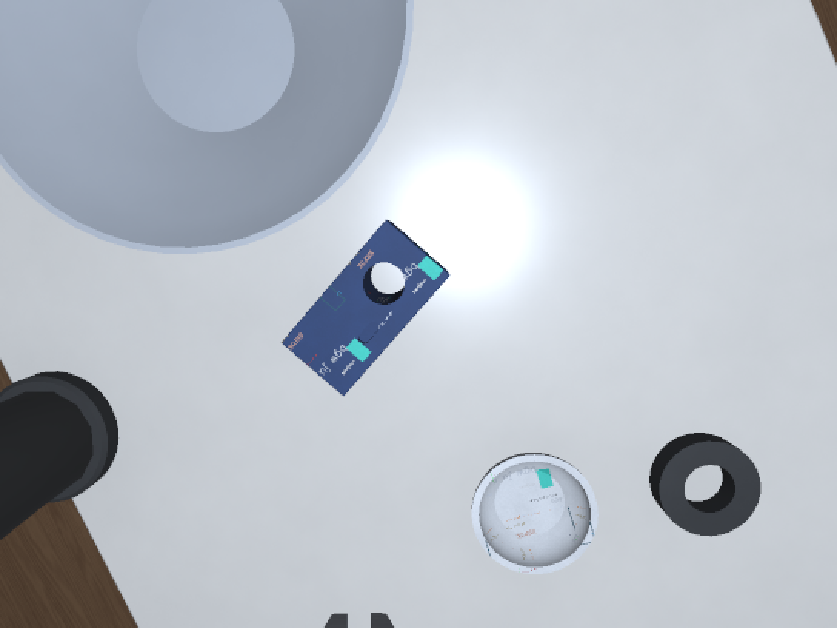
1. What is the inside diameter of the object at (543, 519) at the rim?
about 7.2 centimetres
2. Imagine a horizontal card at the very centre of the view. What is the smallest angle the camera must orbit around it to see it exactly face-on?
about 7°
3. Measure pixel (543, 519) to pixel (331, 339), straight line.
about 19.9 centimetres
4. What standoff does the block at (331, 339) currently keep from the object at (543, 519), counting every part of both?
about 10.7 centimetres
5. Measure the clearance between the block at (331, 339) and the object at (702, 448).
about 18.9 centimetres
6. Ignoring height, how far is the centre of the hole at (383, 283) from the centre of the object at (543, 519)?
about 18.1 centimetres
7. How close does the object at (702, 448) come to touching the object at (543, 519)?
about 4.2 centimetres
